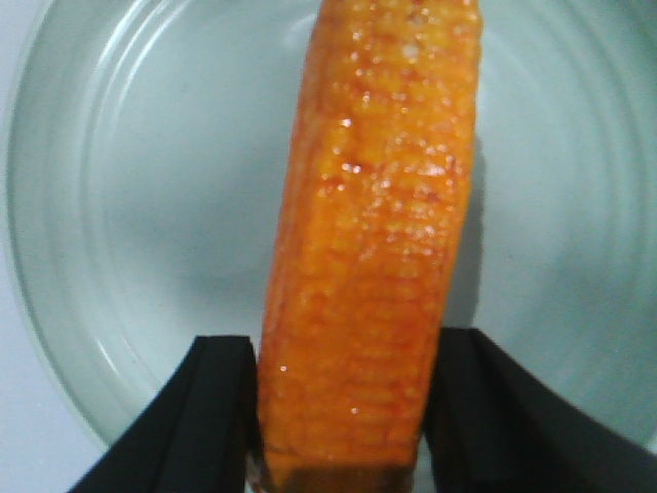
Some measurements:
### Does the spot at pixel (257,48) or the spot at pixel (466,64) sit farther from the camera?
the spot at pixel (257,48)

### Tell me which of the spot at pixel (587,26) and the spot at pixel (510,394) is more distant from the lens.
the spot at pixel (587,26)

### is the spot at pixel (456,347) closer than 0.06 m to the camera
nope

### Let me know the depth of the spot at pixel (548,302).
0.140 m

